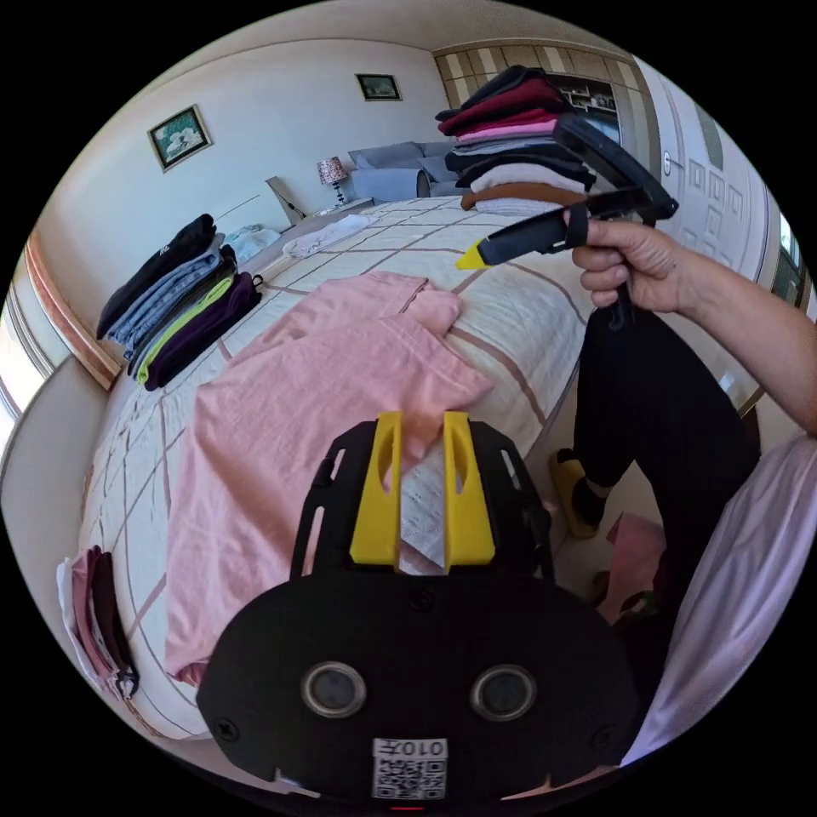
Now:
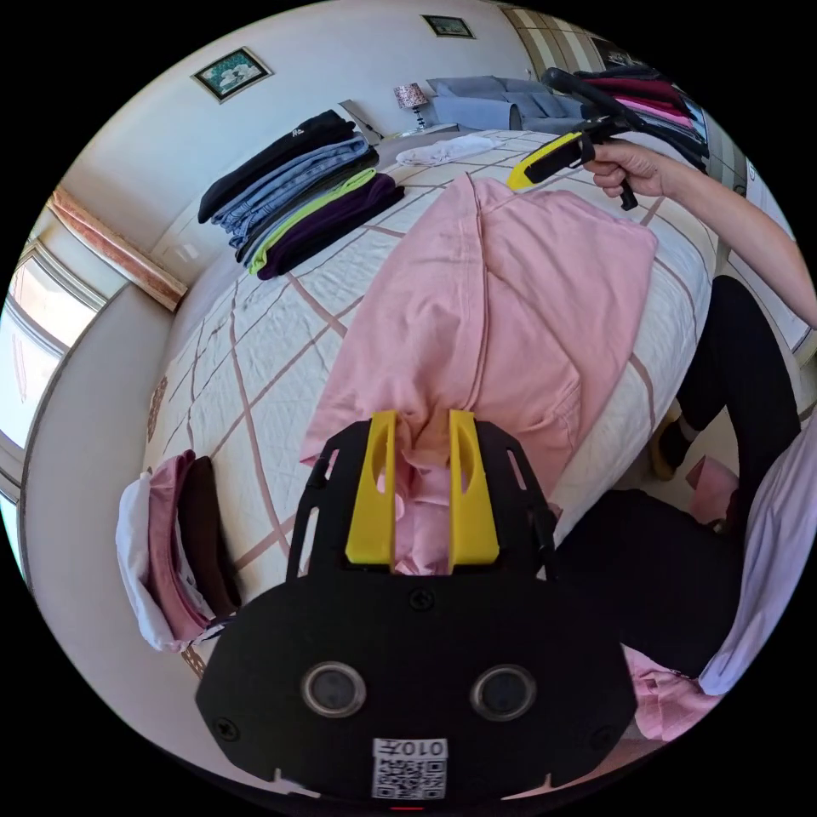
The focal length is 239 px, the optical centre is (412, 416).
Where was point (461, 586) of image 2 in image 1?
on the gripper
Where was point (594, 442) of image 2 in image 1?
hidden
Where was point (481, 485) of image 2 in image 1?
moved
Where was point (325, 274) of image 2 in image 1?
[177, 397]
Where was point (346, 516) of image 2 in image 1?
on the gripper
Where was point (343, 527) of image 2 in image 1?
on the gripper
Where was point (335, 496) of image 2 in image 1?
on the gripper
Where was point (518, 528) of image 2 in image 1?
on the gripper
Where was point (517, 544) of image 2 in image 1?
on the gripper
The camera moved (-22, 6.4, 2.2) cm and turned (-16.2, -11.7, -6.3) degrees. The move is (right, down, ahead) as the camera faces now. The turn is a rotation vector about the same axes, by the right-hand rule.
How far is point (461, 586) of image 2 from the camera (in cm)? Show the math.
Same point in image 1: it moves with the camera, so can't triangulate
Depth by eye ≈ 4.9 cm
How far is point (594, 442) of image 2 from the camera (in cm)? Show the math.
Same point in image 1: hidden, so can't triangulate
Depth by eye ≈ 16.3 cm
